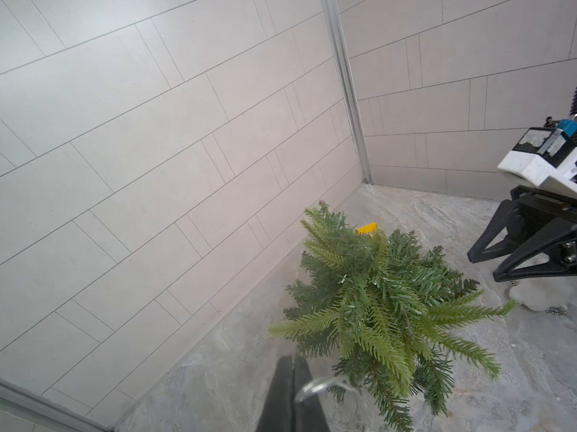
The point at (533, 176) has a depth from the camera of 23 centimetres.
The camera's distance to the point at (263, 88) comes out to 72 centimetres.
The camera's distance to the point at (383, 249) comes out to 28 centimetres.
The point at (192, 137) is at a depth of 64 centimetres.
